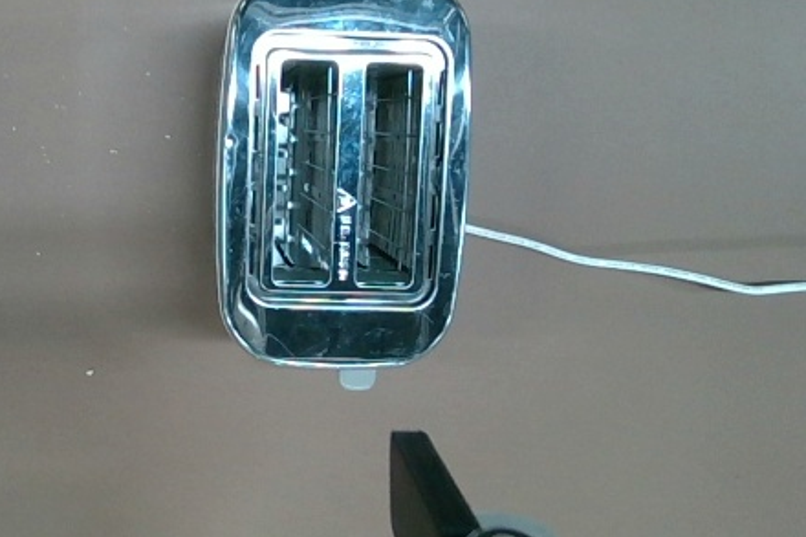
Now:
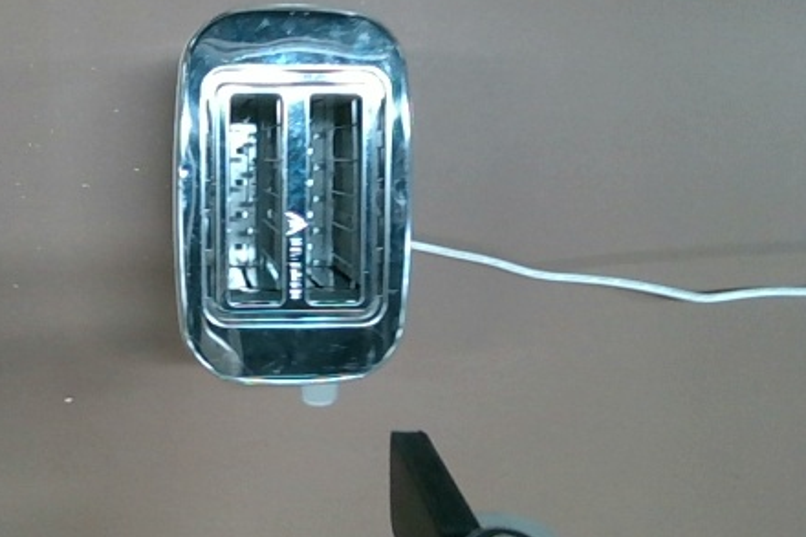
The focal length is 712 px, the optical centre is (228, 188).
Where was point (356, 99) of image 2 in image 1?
[414, 70]
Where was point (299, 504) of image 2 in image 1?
[322, 486]
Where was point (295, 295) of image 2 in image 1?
[343, 276]
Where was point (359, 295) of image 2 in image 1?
[409, 278]
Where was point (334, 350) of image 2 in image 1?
[380, 335]
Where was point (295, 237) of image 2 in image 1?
[345, 214]
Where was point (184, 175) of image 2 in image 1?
[229, 144]
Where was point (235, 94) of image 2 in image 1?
[287, 60]
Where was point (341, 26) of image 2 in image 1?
out of view
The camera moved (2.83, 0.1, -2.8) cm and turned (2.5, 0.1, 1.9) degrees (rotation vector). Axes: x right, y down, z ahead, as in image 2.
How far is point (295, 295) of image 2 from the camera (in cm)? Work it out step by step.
Same point in image 1: (343, 276)
Lens distortion: small
Without the rotation = (343, 276) rotated by (-2.5, -0.1, -1.9) degrees = (346, 304)
Shift in x = 346 - 295 = 51 px
Pixels from centre = 346 - 228 = 118 px
Depth = (focal length * move right - pixels from centre * move ahead) / shift = (712 * 2.83 - 118 * (-2.8)) / 51 = (2014.96 - (-330.4)) / 51 = 2345.36 / 51 = 46.0 cm
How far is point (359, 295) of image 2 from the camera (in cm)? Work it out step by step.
Same point in image 1: (409, 278)
Lens distortion: small
Without the rotation = (409, 278) rotated by (-2.5, -0.1, -1.9) degrees = (412, 304)
Shift in x = 412 - 359 = 53 px
Pixels from centre = 412 - 228 = 184 px
Depth = (focal length * move right - pixels from centre * move ahead) / shift = (712 * 2.83 - 184 * (-2.8)) / 53 = (2014.96 - (-515.2)) / 53 = 2530.16 / 53 = 47.7 cm
